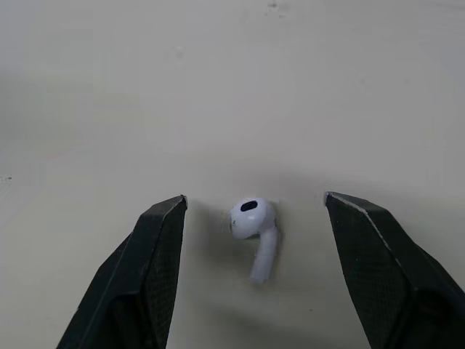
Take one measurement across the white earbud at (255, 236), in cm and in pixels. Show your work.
True span ≈ 2.9 cm
Edges: (249, 198), (263, 281)
Span in pixels = √((263 - 249)² + (281 - 198)²) = 84 px
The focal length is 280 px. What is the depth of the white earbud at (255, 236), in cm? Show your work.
Distance from the camera = focal length × true span / span in pixels = 280 × 2.9 / 84 = 9.7 cm
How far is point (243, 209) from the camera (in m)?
0.098
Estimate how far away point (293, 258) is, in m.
0.101
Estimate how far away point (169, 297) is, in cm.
7.6
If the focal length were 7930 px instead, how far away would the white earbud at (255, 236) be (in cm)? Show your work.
Distance from the camera = focal length × true span / span in pixels = 7930 × 2.9 / 84 = 273.8 cm
